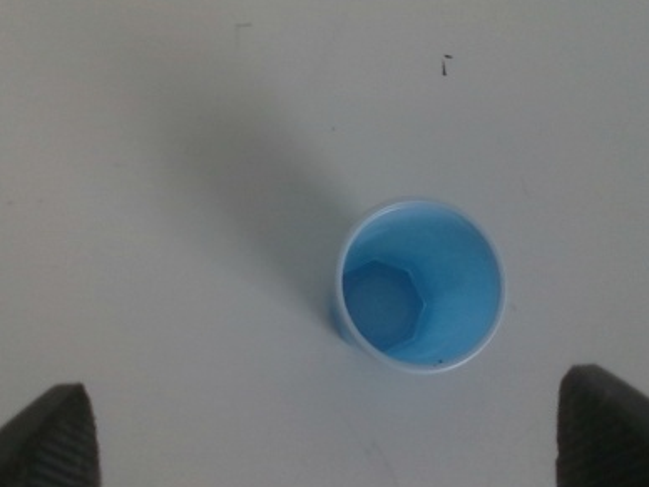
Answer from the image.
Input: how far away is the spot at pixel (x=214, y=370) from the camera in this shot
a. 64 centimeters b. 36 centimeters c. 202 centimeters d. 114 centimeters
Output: b
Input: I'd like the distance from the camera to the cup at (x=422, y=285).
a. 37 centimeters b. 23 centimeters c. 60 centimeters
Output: a
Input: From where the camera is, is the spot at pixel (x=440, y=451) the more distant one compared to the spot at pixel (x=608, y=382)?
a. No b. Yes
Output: b
